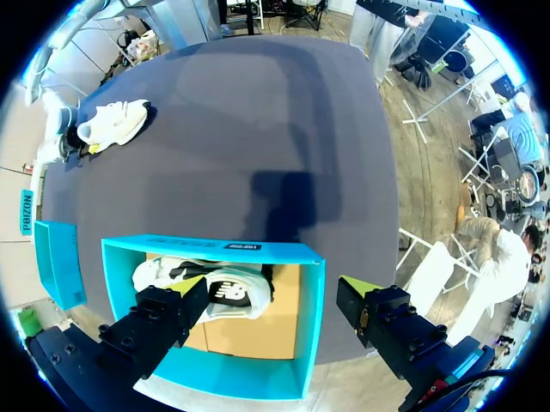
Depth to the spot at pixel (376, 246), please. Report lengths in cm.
The spot at pixel (376, 246) sits about 35.1 centimeters away.
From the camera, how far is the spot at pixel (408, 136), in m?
I'd say 1.203 meters.
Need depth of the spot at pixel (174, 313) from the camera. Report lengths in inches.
I'd say 2.6 inches.
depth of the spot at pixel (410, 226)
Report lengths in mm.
It's roughly 1168 millimeters from the lens.
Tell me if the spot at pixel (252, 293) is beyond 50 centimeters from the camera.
Nope.
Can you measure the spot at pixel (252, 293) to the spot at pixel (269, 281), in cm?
Looks like 8.8 centimeters.
